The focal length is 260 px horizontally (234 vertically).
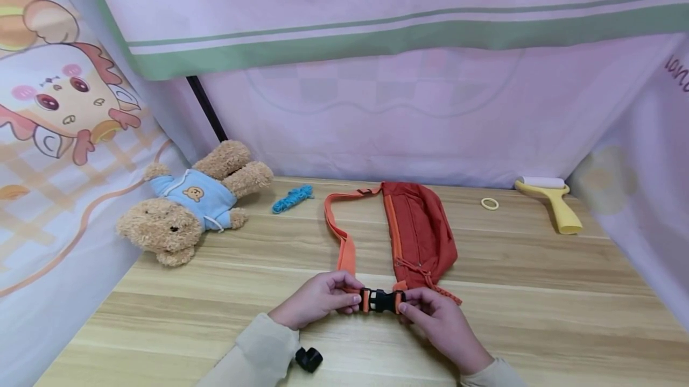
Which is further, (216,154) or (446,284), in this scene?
(216,154)

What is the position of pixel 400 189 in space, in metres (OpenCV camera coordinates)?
(0.130, -0.010, 0.666)

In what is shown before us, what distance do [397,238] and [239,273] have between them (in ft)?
1.085

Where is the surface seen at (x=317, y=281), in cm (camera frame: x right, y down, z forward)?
(-5.2, 16.0, 42.0)

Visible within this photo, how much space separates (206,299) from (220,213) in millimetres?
194

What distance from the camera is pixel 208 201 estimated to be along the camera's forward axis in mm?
559

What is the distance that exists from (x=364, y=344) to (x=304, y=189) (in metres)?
0.399

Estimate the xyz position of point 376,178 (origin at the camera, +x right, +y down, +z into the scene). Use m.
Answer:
(0.078, -0.048, 0.764)

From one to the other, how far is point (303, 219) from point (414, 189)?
289 mm

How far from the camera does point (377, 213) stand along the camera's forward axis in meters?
0.639

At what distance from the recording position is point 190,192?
546 mm

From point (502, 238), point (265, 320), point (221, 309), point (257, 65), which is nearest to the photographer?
point (265, 320)

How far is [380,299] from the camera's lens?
1.387 ft

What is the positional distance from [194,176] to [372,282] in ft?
1.491

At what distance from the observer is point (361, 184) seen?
2.333ft

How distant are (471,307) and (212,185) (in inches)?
23.14

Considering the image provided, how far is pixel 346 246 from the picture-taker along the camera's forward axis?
52.1cm

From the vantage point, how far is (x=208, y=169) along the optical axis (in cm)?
59.0

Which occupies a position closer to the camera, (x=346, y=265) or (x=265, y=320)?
(x=265, y=320)

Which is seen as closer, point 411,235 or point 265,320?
point 265,320

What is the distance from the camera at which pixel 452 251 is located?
49.3 cm

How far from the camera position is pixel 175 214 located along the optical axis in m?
0.488

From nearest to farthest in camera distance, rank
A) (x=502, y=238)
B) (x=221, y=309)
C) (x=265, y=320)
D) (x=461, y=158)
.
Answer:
(x=265, y=320) → (x=221, y=309) → (x=502, y=238) → (x=461, y=158)
